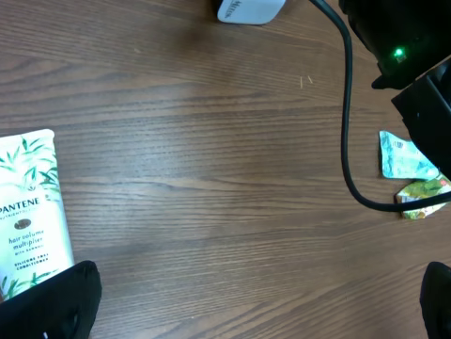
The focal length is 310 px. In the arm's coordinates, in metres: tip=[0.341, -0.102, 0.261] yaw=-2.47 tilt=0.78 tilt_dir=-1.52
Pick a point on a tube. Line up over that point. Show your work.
Tube: at (7, 165)
Going straight down, the gripper lands at: (128, 233)
Offset right in the image ~ -0.108 m
Offset up in the image ~ 0.062 m
Image right, in the arm's axes = (cos(yaw), sin(yaw)) = (cos(-2.47), sin(-2.47)) = (-0.783, -0.622)
Image up, in the arm's axes = (-sin(yaw), cos(yaw)) = (0.622, -0.783)
Move = offset right * image right + offset up * image up = -0.108 * (-0.783, -0.622) + 0.062 * (0.622, -0.783) = (0.123, 0.019) m
Goal = tip + move = (0.341, -0.102) + (0.123, 0.019) = (0.464, -0.083) m
Distance to move = sqrt(0.123**2 + 0.019**2) = 0.124 m
Lined up already (within 0.02 m)? 0.124 >= 0.02, so no
